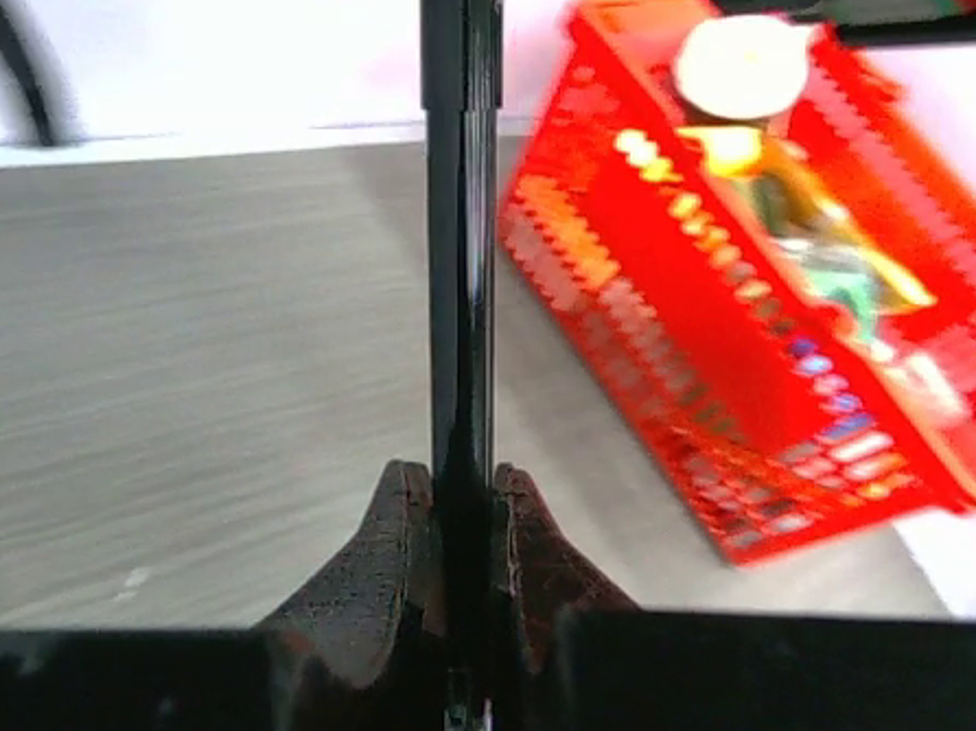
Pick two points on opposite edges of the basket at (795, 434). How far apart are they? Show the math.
Physical span ~ 41.9 cm
Edge pixels: (569, 23), (973, 511)
Span in the image = sqrt((973 - 569)**2 + (511 - 23)**2) = 634 px
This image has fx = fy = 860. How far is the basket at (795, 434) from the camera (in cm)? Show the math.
Distance from the camera = focal length * physical span / span in the image = 860 * 41.9 / 634 = 56.8 cm
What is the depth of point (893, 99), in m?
0.753
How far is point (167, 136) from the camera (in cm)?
69.9
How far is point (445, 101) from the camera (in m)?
0.106
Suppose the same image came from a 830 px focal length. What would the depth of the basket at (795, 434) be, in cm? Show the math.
Distance from the camera = focal length * physical span / span in the image = 830 * 41.9 / 634 = 54.9 cm
